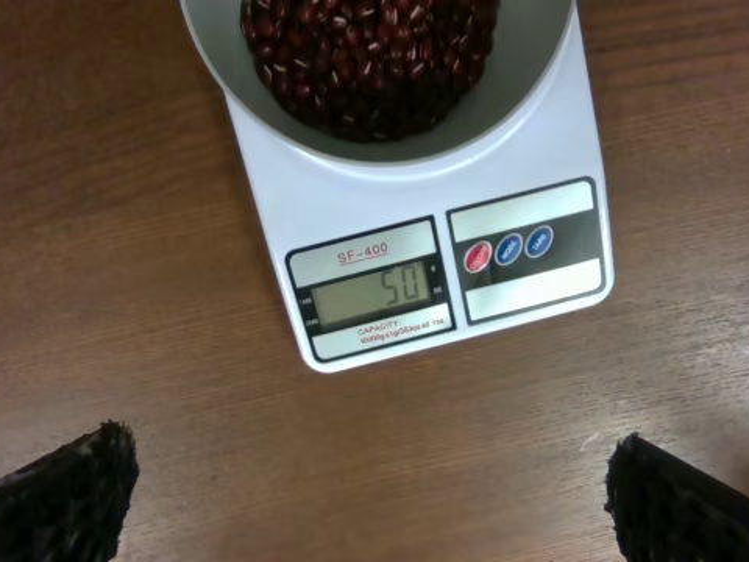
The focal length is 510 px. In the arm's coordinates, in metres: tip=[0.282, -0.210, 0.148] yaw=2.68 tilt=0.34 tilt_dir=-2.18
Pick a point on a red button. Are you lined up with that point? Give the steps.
Red button: at (479, 252)
Going straight down, the gripper lands at: (363, 318)
Offset right in the image ~ 0.053 m
Offset up in the image ~ 0.031 m
Image right, in the arm's axes = (cos(yaw), sin(yaw)) = (cos(2.68), sin(2.68)) = (-0.895, 0.445)
Image up, in the arm's axes = (-sin(yaw), cos(yaw)) = (-0.445, -0.895)
Move = offset right * image right + offset up * image up = 0.053 * (-0.895, 0.445) + 0.031 * (-0.445, -0.895) = (-0.061, -0.004) m
Goal = tip + move = (0.282, -0.210) + (-0.061, -0.004) = (0.221, -0.214) m
Distance to move = sqrt((-0.061)**2 + (-0.004)**2) = 0.061 m
Lined up (within 0.02 m)? 0.061 >= 0.02, so no
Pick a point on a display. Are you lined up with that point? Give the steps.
Display: at (392, 288)
Going straight down, the gripper lands at: (363, 318)
Offset right in the image ~ 0.013 m
Offset up in the image ~ 0.014 m
Image right, in the arm's axes = (cos(yaw), sin(yaw)) = (cos(2.68), sin(2.68)) = (-0.895, 0.445)
Image up, in the arm's axes = (-sin(yaw), cos(yaw)) = (-0.445, -0.895)
Move = offset right * image right + offset up * image up = 0.013 * (-0.895, 0.445) + 0.014 * (-0.445, -0.895) = (-0.018, -0.007) m
Goal = tip + move = (0.282, -0.210) + (-0.018, -0.007) = (0.264, -0.217) m
Distance to move = sqrt((-0.018)**2 + (-0.007)**2) = 0.019 m
Lined up (within 0.02 m)? 0.019 < 0.02, so yes
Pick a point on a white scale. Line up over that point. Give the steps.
White scale: at (448, 252)
Going straight down, the gripper lands at: (363, 318)
Offset right in the image ~ 0.038 m
Offset up in the image ~ 0.031 m
Image right, in the arm's axes = (cos(yaw), sin(yaw)) = (cos(2.68), sin(2.68)) = (-0.895, 0.445)
Image up, in the arm's axes = (-sin(yaw), cos(yaw)) = (-0.445, -0.895)
Move = offset right * image right + offset up * image up = 0.038 * (-0.895, 0.445) + 0.031 * (-0.445, -0.895) = (-0.048, -0.011) m
Goal = tip + move = (0.282, -0.210) + (-0.048, -0.011) = (0.234, -0.221) m
Distance to move = sqrt((-0.048)**2 + (-0.011)**2) = 0.049 m
Lined up already (within 0.02 m)? 0.049 >= 0.02, so no
